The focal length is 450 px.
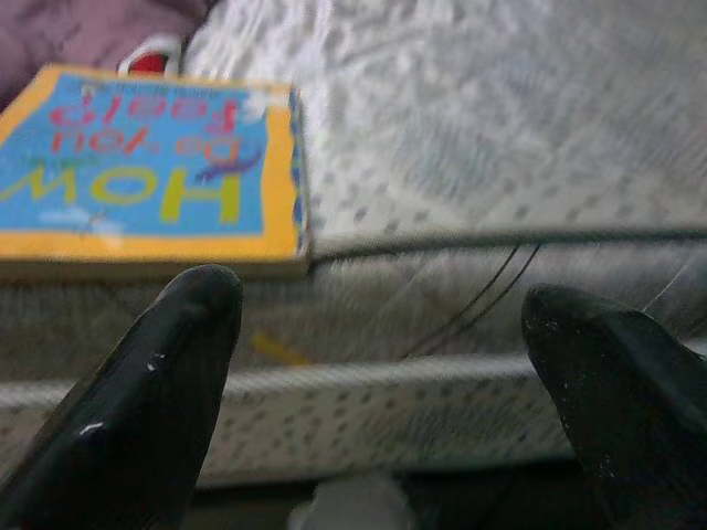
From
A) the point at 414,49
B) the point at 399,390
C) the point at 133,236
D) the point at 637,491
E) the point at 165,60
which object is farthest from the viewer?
the point at 414,49

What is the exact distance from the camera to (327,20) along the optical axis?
0.487 metres

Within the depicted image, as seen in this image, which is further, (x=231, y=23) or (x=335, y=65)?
(x=231, y=23)

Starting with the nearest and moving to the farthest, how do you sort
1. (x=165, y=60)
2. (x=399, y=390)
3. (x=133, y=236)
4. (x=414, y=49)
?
(x=133, y=236)
(x=399, y=390)
(x=165, y=60)
(x=414, y=49)

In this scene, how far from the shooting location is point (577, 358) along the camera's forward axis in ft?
0.259

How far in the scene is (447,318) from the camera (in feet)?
0.744

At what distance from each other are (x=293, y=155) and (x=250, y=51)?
21.0 cm

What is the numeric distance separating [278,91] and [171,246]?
17.9 cm

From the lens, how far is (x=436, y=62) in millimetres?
396

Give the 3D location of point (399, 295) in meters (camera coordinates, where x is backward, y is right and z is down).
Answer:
(-0.221, 0.021, 0.015)

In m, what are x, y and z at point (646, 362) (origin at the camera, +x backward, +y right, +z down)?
(-0.064, 0.041, 0.014)

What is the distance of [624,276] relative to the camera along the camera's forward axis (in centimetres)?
22.8

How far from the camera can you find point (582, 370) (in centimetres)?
7.7

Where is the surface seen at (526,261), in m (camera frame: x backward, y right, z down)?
(-0.225, 0.085, -0.002)

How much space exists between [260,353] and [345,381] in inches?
1.85

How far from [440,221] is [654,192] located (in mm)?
129

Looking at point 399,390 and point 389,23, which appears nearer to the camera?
point 399,390

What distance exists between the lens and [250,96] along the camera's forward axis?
31.5 centimetres

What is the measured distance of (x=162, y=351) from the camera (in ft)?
0.214

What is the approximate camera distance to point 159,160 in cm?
24.4

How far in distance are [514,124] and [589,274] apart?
0.135m

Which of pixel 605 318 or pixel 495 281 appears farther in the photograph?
pixel 495 281

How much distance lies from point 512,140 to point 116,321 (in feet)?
0.841
